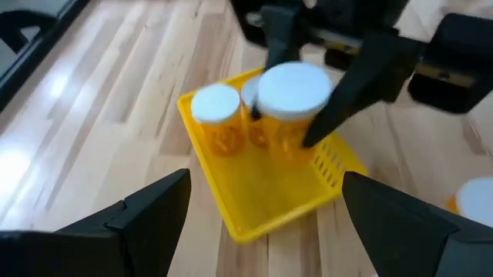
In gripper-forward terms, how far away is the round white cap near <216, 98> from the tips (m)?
0.13 m.
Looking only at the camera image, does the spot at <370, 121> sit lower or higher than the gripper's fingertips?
Higher.
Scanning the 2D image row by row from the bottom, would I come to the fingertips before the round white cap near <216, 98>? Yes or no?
Yes.
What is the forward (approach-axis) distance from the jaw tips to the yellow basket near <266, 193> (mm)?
116 mm.
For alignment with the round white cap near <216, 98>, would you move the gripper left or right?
Left.
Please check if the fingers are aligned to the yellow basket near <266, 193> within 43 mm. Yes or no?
No.
